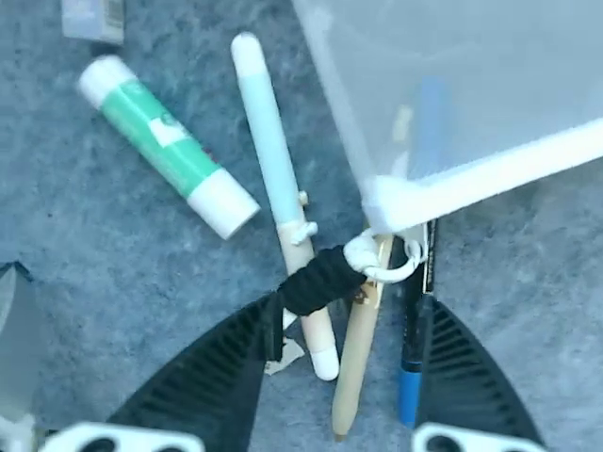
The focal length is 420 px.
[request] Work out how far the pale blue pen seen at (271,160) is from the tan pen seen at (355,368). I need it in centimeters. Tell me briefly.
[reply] 9.2 centimeters
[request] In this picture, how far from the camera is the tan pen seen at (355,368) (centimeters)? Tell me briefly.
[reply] Maybe 17.6 centimeters.
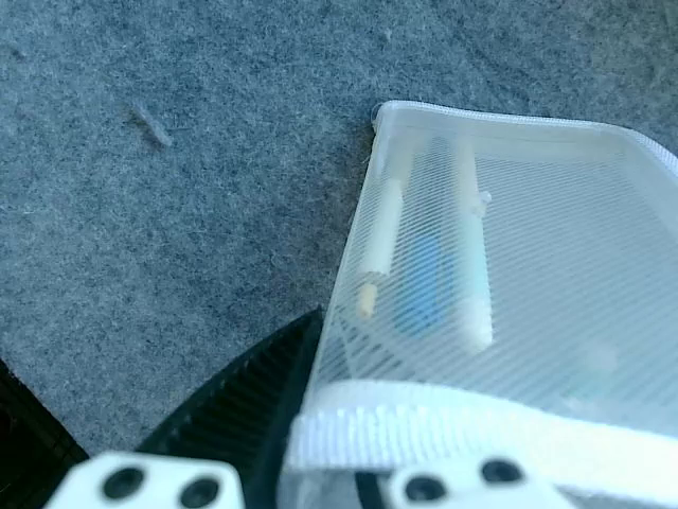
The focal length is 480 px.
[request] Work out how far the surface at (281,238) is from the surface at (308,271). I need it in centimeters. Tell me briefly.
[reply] 2.6 centimeters
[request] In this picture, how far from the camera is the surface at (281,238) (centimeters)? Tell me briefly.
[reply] Maybe 28.3 centimeters.
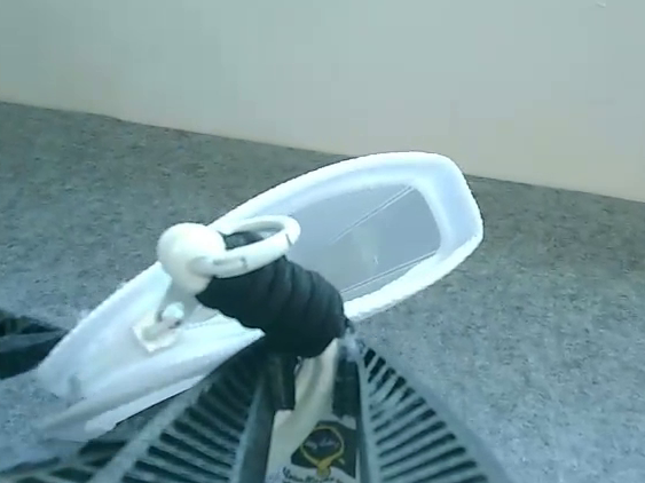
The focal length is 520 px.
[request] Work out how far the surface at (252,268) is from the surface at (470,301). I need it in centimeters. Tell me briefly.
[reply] 29.3 centimeters
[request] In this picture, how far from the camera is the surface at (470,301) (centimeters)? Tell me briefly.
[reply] Maybe 36.3 centimeters.
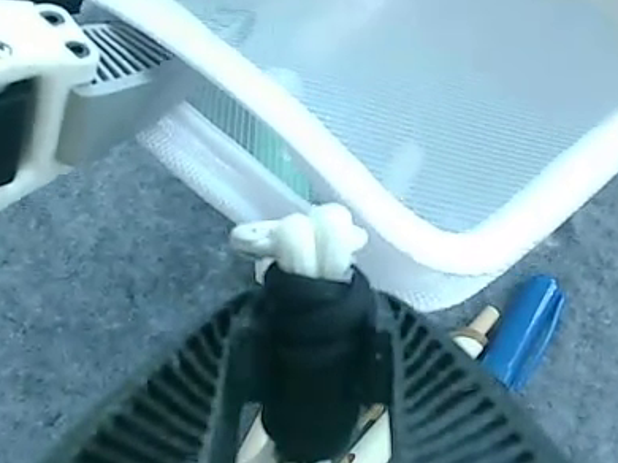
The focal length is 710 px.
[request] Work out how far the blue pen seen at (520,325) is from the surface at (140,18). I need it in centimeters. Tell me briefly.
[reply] 15.3 centimeters
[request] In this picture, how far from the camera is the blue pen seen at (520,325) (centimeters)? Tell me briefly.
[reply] Maybe 23.7 centimeters.
